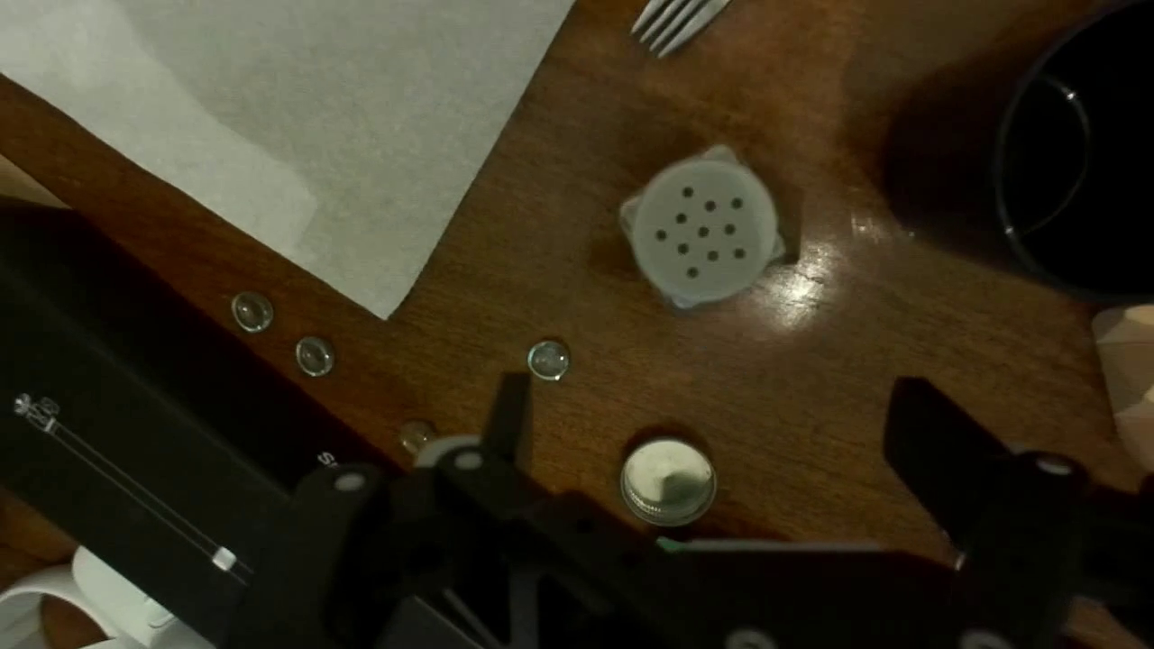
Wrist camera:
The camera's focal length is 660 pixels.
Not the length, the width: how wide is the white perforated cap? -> 1.6 inches
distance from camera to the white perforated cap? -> 7.4 inches
